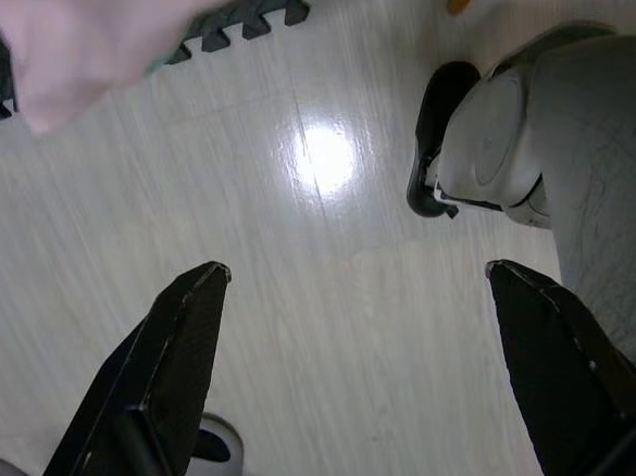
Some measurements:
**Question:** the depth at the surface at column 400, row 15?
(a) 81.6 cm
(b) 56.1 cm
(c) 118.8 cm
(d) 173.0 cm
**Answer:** (b) 56.1 cm

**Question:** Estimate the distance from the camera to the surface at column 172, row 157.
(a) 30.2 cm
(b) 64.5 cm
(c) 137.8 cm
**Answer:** (b) 64.5 cm

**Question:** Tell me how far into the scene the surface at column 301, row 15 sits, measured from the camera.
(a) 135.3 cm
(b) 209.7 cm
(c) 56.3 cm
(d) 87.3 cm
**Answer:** (c) 56.3 cm

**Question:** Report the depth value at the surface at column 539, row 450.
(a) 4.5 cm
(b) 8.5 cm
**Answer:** (b) 8.5 cm

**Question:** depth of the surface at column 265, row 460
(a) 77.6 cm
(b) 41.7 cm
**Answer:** (a) 77.6 cm

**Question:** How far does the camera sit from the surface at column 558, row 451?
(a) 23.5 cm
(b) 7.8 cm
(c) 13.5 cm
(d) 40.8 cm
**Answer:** (b) 7.8 cm

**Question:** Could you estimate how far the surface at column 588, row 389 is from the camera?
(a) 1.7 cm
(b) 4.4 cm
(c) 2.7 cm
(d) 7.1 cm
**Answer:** (d) 7.1 cm

